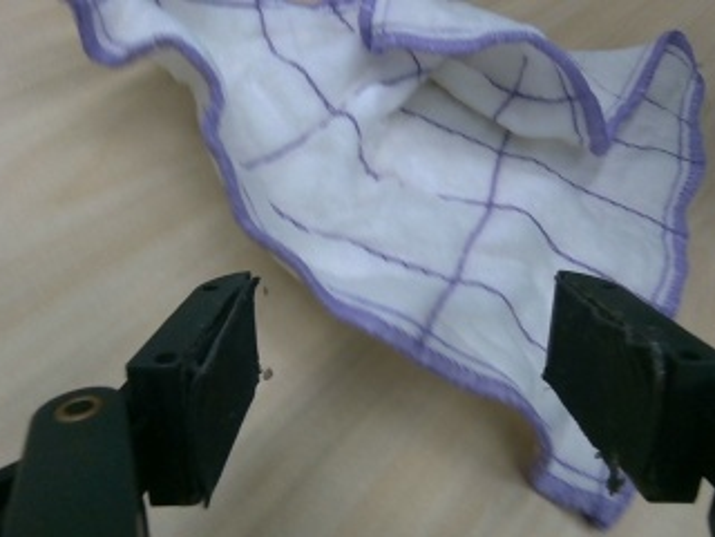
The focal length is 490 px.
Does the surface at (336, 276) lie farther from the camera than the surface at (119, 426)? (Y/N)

Y

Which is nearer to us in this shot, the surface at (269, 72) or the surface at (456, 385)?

The surface at (456, 385)

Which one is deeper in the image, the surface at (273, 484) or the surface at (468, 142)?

The surface at (468, 142)

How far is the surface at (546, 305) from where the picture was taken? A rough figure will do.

0.17 metres

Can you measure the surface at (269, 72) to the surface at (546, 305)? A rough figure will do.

0.14 metres

